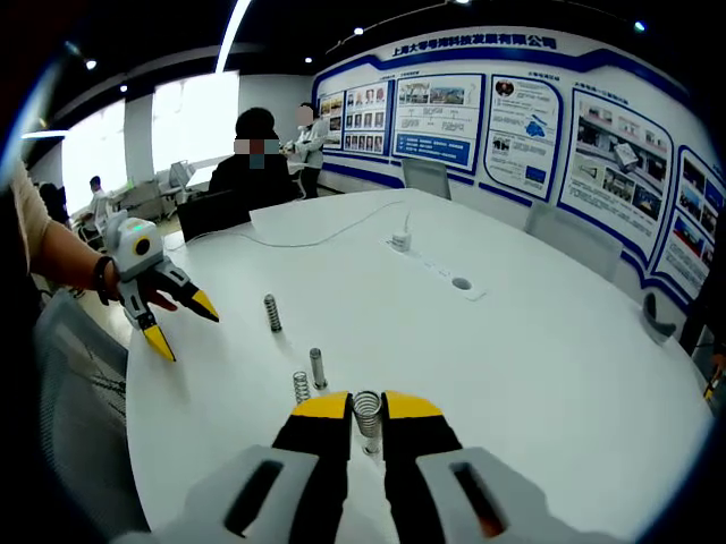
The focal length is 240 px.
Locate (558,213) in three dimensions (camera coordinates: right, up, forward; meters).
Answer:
(0.713, 0.250, 0.655)

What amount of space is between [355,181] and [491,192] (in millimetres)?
2204

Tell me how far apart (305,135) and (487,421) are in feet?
9.43

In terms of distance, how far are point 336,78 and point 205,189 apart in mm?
3051

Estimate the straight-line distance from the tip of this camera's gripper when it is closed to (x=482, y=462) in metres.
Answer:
0.09

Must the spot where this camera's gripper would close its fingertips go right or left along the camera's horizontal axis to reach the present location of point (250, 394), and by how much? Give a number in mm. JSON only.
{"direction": "left", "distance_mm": 135}

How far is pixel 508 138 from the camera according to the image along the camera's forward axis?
149.9 centimetres

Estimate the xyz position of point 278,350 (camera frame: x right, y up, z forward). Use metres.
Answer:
(-0.114, -0.090, 0.283)

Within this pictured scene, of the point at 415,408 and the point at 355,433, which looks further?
the point at 355,433

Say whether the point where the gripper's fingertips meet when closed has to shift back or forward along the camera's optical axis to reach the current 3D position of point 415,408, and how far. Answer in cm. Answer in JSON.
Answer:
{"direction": "back", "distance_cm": 4.0}

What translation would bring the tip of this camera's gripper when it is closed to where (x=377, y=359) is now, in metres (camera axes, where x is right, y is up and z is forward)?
(0.008, -0.036, 0.158)

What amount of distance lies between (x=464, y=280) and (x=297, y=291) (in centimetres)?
31.9

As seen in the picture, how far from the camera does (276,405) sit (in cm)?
21.7

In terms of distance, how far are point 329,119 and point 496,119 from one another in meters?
3.00

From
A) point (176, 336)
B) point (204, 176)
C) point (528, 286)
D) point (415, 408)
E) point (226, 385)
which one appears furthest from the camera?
point (204, 176)

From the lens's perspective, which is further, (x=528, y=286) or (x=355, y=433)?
(x=528, y=286)

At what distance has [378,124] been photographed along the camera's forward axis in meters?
2.66

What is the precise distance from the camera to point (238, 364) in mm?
255

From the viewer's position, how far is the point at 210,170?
2.31 m

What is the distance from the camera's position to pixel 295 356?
0.28m

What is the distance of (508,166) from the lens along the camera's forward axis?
1.62m

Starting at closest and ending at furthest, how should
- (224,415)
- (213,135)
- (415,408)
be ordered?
(415,408) < (224,415) < (213,135)

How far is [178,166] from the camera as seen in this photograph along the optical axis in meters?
1.73

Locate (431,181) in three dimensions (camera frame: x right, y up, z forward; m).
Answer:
(0.463, 0.715, 1.584)

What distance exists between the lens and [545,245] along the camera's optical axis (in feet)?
2.31

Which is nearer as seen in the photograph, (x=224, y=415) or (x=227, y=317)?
(x=224, y=415)

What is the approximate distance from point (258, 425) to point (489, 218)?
101.2 cm
